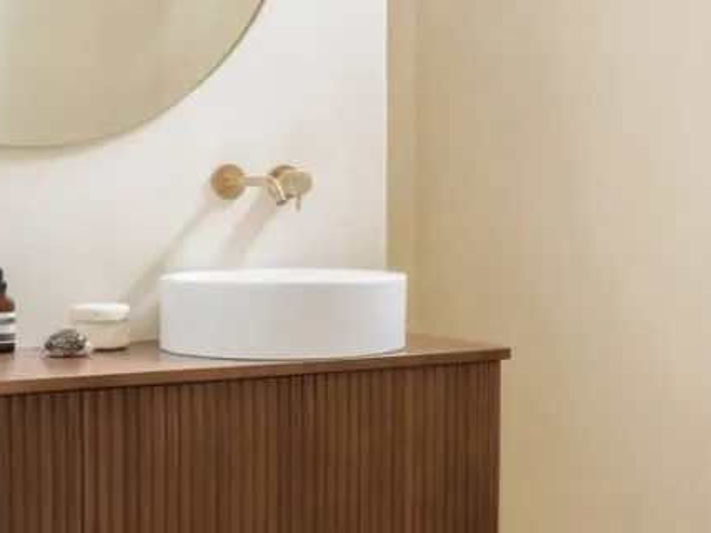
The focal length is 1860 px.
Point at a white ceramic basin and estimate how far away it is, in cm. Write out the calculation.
Location: (282, 313)
Edge pixels: (160, 315), (405, 312)
Size in pixels = √((405 - 160)² + (315 - 312)²) = 245 px
Actual size ≈ 38.8 cm
Depth = focal length × actual size / size in pixels = 1860 × 38.8 / 245 = 294.6 cm
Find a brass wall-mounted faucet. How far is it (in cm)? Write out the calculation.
Location: (273, 184)
Edge pixels: (210, 180), (312, 185)
Size in pixels = √((312 - 210)² + (185 - 180)²) = 102 px
Actual size ≈ 17.6 cm
Depth = focal length × actual size / size in pixels = 1860 × 17.6 / 102 = 320.9 cm
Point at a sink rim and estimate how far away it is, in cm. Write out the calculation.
Location: (285, 275)
Edge pixels: (160, 277), (407, 275)
Size in pixels = √((407 - 160)² + (277 - 275)²) = 247 px
Actual size ≈ 42.0 cm
Depth = focal length × actual size / size in pixels = 1860 × 42.0 / 247 = 316.3 cm
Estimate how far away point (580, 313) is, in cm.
375.9
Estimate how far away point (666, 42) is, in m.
3.554
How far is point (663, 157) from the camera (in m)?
3.559
